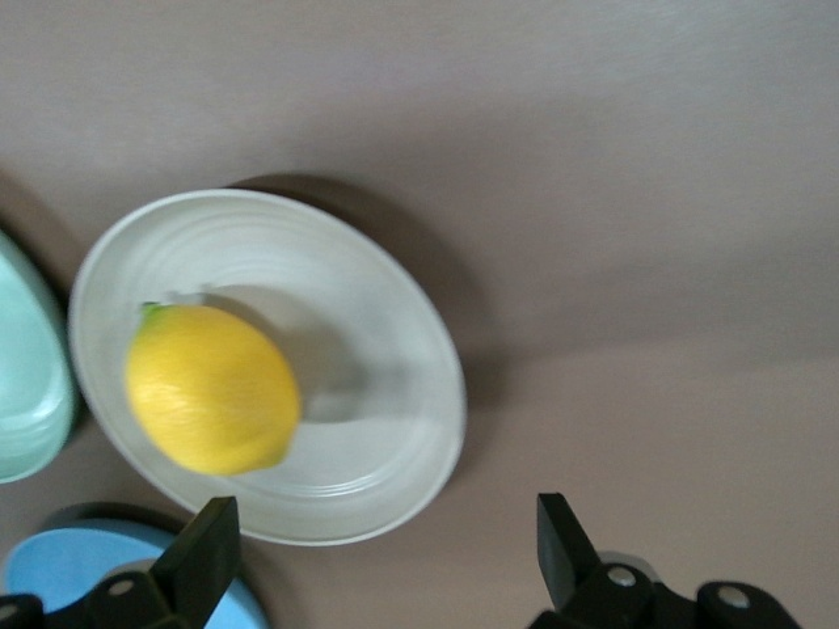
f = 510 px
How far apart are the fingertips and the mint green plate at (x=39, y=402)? 0.245 m
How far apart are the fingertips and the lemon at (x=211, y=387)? 0.102 m
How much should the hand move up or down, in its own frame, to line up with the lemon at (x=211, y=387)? up by 0.023 m
